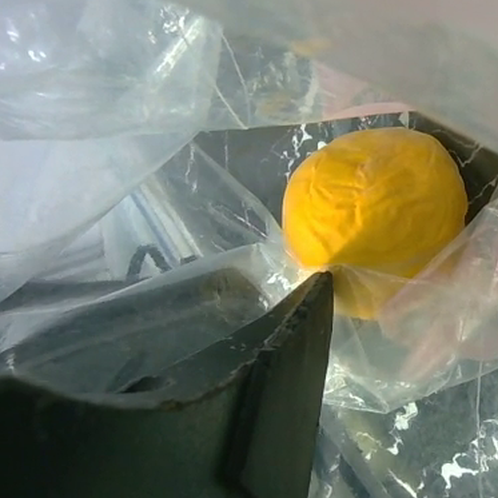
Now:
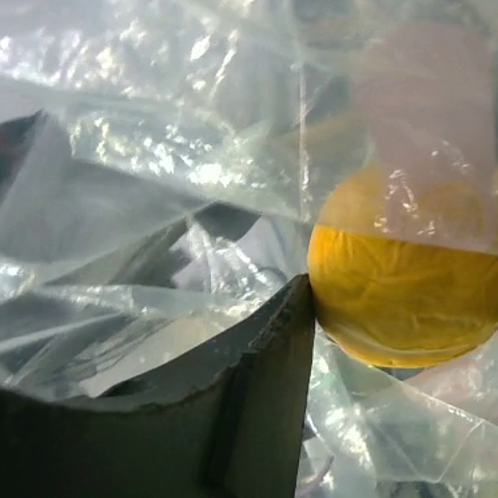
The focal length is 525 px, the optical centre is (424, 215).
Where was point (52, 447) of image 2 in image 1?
on the gripper
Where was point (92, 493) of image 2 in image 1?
on the gripper
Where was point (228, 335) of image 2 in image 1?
on the gripper
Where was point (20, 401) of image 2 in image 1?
on the gripper
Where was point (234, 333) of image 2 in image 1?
on the gripper
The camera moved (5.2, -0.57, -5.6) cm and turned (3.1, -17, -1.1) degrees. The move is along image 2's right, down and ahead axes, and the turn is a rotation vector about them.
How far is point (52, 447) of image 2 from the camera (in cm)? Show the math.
Same point in image 1: it moves with the camera, so can't triangulate
Depth ≈ 4.3 cm
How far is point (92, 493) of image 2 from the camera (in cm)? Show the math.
Same point in image 1: it moves with the camera, so can't triangulate
Depth ≈ 4.8 cm
